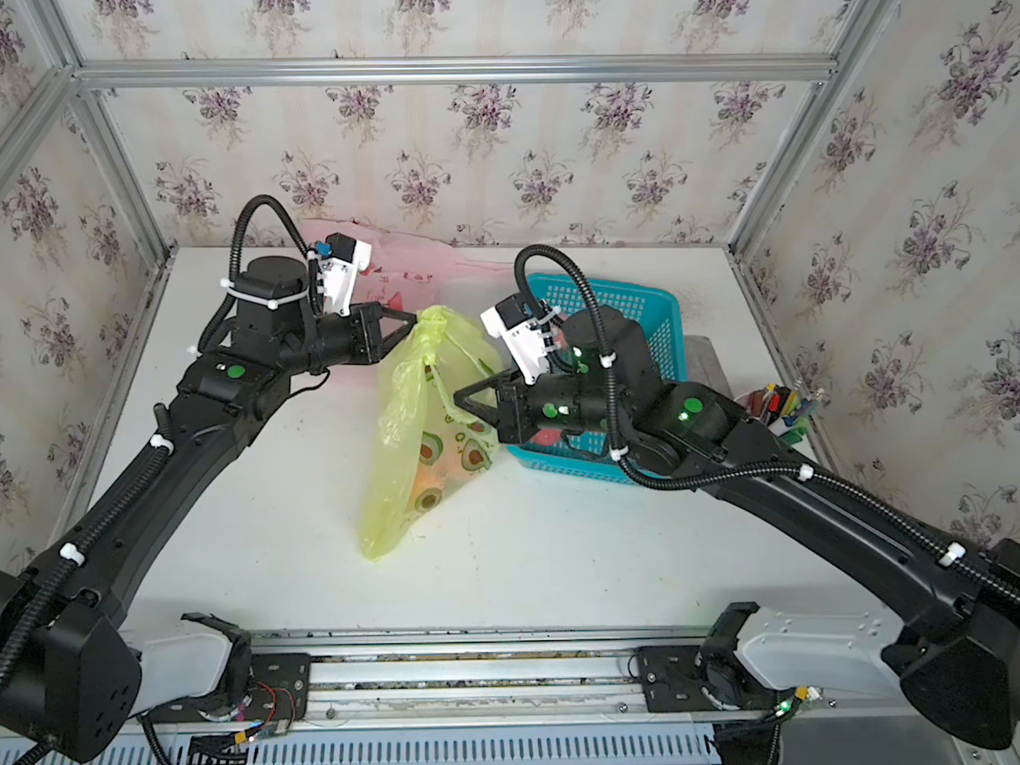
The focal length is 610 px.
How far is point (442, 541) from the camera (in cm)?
85.7
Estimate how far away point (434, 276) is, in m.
1.159
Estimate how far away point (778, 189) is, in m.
1.129
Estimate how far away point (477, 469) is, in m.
0.873
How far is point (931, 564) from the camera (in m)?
0.419
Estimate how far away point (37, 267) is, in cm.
89.7
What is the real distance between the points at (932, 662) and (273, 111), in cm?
104.5
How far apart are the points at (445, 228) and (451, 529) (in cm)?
59.2
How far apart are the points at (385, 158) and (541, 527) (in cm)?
67.4
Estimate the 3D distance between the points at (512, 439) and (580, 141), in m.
0.674
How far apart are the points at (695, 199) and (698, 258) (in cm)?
12.5
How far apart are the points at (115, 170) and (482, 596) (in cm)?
91.2
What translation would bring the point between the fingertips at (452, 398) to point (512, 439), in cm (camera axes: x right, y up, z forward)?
5.7, -2.8, -8.7
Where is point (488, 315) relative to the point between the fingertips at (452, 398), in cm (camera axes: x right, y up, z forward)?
3.6, 9.5, -5.3
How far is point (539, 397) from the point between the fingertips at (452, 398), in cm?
11.8
